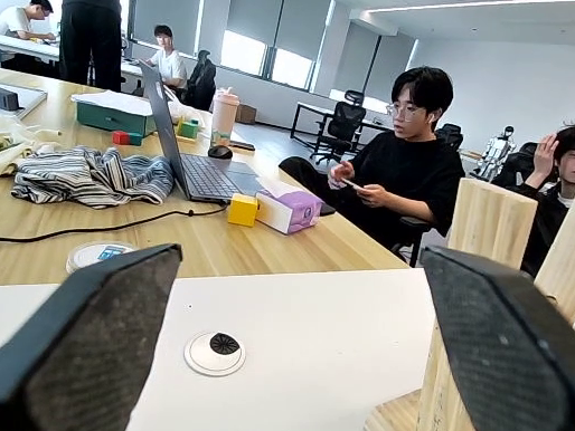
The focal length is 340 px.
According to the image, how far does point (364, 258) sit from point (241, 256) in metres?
0.252

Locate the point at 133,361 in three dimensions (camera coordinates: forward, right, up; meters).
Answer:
(0.074, -0.034, -0.032)

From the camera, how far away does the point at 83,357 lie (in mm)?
60

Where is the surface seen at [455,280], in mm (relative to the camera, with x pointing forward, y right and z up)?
(77, 39, -15)

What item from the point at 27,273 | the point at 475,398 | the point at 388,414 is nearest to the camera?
the point at 475,398

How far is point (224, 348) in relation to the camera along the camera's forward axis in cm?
34.0

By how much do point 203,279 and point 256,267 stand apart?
109 mm

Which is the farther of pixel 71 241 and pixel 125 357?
pixel 71 241

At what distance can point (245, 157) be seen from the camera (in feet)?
3.572

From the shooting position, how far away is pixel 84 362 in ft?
0.199

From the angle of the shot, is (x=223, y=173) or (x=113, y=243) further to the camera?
(x=223, y=173)

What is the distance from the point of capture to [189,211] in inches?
24.41

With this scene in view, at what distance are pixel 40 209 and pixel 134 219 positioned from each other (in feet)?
0.418

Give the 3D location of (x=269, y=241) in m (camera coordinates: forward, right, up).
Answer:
(0.615, -0.033, -0.049)

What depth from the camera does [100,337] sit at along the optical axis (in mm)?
64

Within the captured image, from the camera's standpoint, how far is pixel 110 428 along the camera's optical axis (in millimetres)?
67

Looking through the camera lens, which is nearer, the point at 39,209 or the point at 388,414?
the point at 388,414

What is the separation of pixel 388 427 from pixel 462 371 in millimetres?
259

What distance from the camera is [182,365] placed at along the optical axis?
0.311m

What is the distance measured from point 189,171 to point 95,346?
78.4 centimetres

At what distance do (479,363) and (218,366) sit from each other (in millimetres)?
294

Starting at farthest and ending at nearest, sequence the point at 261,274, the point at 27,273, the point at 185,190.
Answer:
the point at 185,190 → the point at 261,274 → the point at 27,273

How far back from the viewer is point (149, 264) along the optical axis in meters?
0.082
